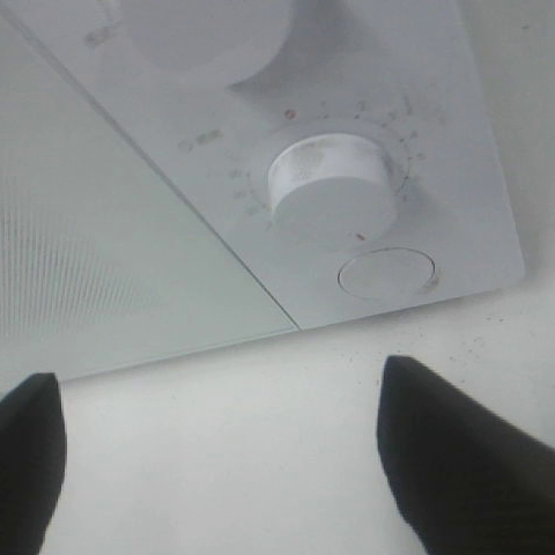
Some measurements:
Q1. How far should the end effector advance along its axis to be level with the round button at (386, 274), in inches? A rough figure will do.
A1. 4

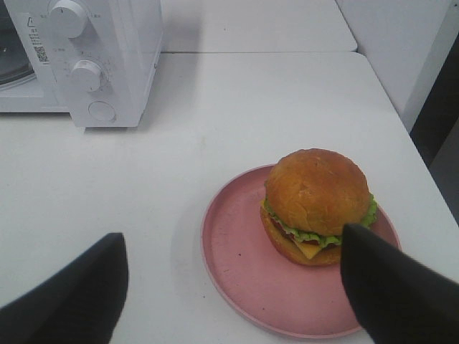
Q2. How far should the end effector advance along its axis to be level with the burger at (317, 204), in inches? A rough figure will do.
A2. 8

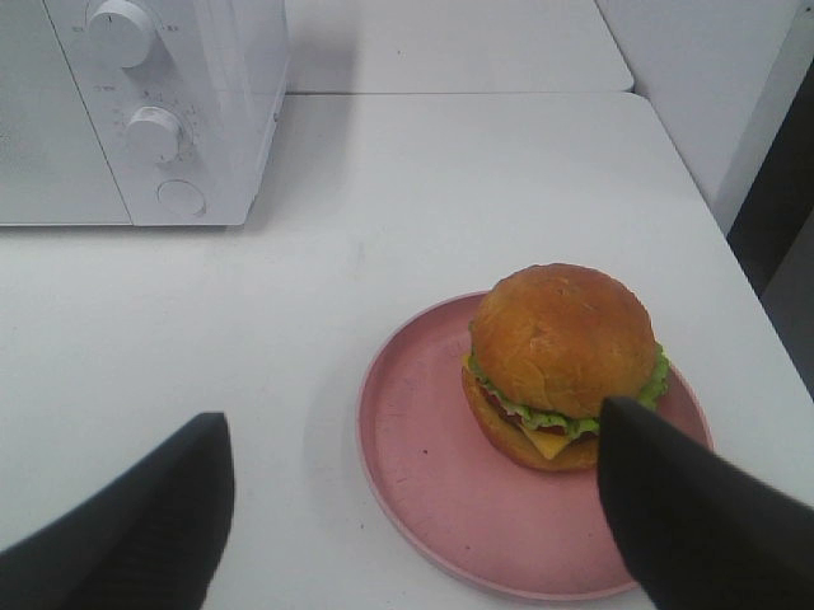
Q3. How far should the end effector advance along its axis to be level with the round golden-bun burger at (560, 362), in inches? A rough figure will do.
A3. 8

